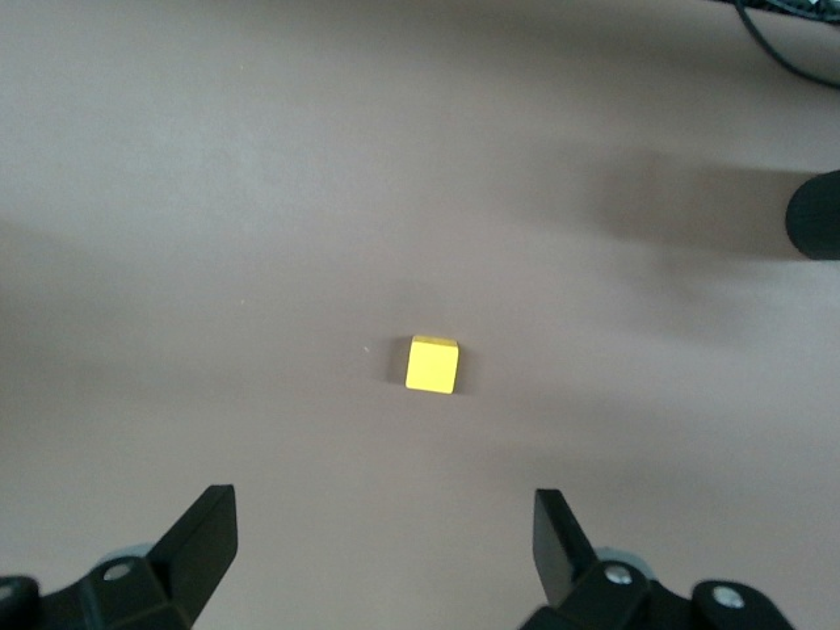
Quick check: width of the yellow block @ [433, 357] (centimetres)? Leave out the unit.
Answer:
5.0
